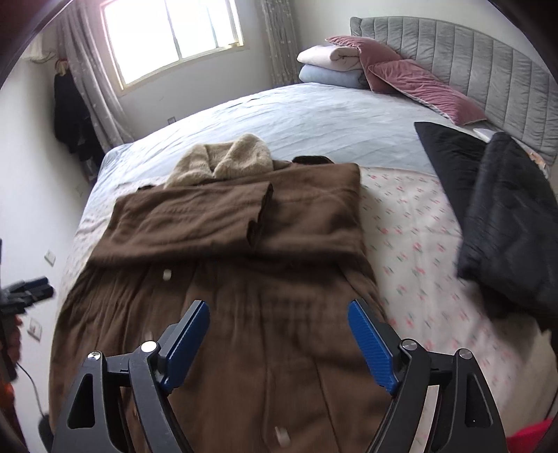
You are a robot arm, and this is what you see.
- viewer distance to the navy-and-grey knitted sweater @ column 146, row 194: Navy-and-grey knitted sweater not visible.
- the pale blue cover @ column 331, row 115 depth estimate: 70.1 cm.
